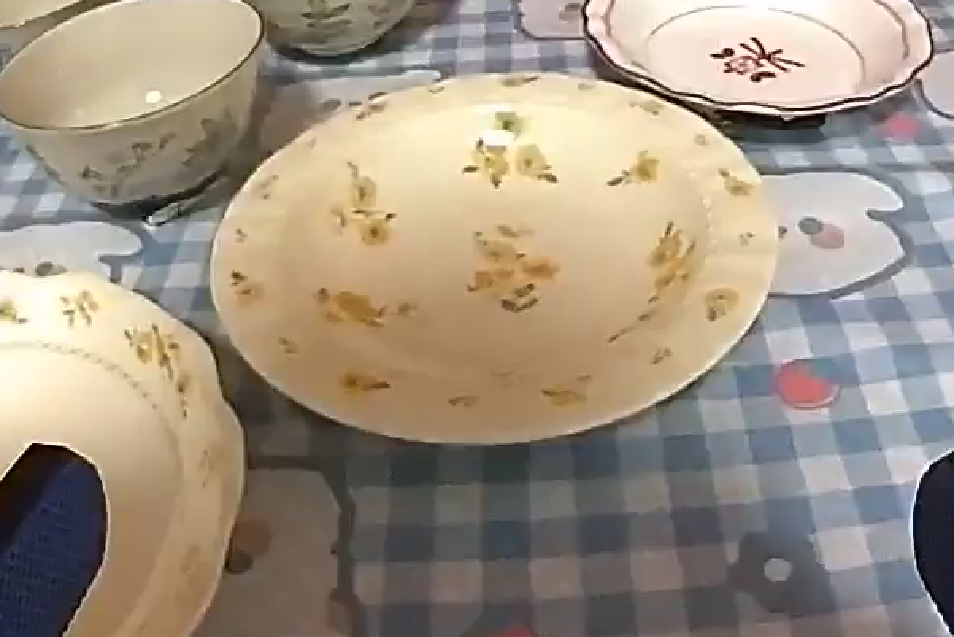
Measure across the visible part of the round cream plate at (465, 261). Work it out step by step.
True span ≈ 20.0 cm
Opposite edges: (211, 259), (775, 259)
Span in pixels = 775 − 211 = 564 px
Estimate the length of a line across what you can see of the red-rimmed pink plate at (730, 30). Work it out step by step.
True span ≈ 17.4 cm
Opposite edges: (585, 13), (932, 51)
Span in pixels = √((932 − 585)² + (51 − 13)²) = 349 px
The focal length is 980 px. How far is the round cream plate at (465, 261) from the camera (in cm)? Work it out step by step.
Distance from the camera = focal length × true span ÷ span in pixels = 980 × 20.0 ÷ 564 = 34.8 cm
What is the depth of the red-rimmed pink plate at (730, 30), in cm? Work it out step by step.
Distance from the camera = focal length × true span ÷ span in pixels = 980 × 17.4 ÷ 349 = 48.9 cm
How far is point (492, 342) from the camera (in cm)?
34.1
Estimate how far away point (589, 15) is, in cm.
48.1
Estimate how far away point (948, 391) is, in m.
0.313
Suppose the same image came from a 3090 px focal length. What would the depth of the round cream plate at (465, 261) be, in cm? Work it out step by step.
Distance from the camera = focal length × true span ÷ span in pixels = 3090 × 20.0 ÷ 564 = 109.6 cm
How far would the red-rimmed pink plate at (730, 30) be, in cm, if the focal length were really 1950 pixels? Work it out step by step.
Distance from the camera = focal length × true span ÷ span in pixels = 1950 × 17.4 ÷ 349 = 97.2 cm
